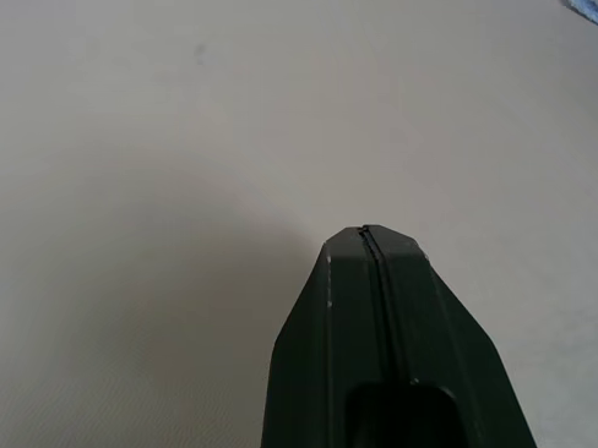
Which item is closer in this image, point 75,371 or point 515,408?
point 515,408

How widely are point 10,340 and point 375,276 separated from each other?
90 millimetres

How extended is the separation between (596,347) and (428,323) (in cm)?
12.5

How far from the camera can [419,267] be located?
72 mm

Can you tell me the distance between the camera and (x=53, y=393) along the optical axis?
10.7 centimetres

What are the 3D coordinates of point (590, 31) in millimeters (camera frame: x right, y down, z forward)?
(219, -145, 348)

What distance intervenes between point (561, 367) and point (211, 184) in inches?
4.86

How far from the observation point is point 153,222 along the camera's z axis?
140mm

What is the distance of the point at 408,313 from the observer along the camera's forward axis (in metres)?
0.065

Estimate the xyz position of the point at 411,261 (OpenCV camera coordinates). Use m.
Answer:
(0.017, 0.006, 0.073)

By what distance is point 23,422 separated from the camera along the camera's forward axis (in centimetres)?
10.2

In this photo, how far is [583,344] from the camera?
0.509ft

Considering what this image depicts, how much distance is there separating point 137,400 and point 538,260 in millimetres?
138

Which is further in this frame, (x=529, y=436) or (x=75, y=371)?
(x=75, y=371)

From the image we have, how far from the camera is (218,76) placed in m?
0.198

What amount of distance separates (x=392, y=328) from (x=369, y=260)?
0.043 ft

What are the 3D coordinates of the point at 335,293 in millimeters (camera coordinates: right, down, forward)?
(5, 10, 68)

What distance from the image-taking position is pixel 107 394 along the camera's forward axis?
10.8cm

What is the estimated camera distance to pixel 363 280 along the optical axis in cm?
7.0

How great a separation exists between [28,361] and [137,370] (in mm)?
24
